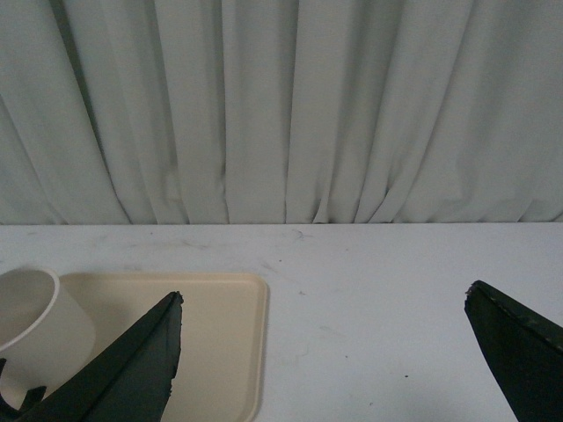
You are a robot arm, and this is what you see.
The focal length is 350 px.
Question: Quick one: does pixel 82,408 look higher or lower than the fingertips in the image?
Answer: lower

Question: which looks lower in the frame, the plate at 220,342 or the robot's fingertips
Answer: the plate at 220,342

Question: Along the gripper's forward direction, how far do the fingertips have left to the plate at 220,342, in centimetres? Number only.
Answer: 19.4

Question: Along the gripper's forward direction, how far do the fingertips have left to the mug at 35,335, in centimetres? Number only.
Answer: 13.3

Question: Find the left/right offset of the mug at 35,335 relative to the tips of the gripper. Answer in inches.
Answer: 8.8 to the left

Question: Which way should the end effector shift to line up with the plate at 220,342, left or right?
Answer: left

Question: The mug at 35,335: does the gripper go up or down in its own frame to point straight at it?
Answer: down

